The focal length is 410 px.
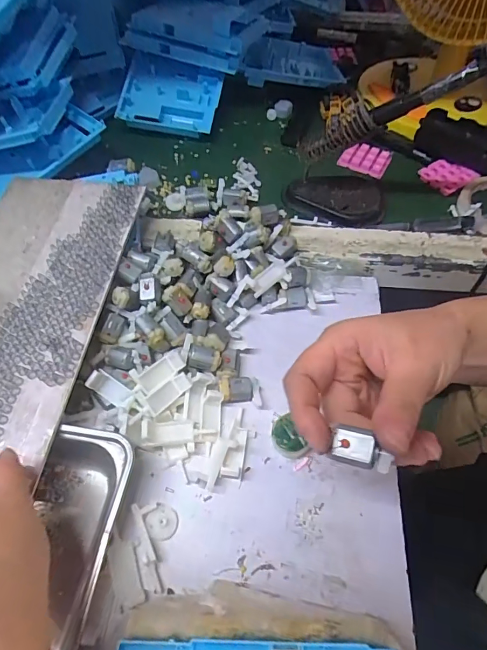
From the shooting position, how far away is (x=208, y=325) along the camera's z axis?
1.287ft

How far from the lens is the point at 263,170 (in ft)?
1.78

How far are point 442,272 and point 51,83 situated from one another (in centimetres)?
50.1

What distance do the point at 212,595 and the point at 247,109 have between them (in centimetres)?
57.8

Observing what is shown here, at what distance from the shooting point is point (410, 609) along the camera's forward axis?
0.28 metres

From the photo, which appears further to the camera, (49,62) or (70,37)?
(70,37)

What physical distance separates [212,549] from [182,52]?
0.57m

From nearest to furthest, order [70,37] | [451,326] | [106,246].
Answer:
[451,326] < [106,246] < [70,37]

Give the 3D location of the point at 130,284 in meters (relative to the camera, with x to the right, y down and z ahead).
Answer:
(-0.105, -0.038, 0.384)

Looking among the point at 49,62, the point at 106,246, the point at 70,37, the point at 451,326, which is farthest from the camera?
the point at 70,37

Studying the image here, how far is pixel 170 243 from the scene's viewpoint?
422 millimetres

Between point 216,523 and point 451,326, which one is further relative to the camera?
point 216,523

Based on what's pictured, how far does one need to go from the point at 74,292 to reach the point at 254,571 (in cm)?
26.4

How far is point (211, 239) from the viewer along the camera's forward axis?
40.5cm

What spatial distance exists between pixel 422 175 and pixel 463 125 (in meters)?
0.08

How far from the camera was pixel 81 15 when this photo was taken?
1.676 feet

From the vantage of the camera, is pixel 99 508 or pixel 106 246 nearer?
pixel 99 508

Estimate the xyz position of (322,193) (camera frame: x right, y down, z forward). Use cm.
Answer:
(9.3, -15.3, 48.5)

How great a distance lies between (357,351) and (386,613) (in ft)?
0.62

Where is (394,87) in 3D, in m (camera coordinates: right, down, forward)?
(0.214, -0.336, 0.586)

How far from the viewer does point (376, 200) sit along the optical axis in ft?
1.59

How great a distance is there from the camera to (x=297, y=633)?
9.68 inches

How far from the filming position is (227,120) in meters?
0.58
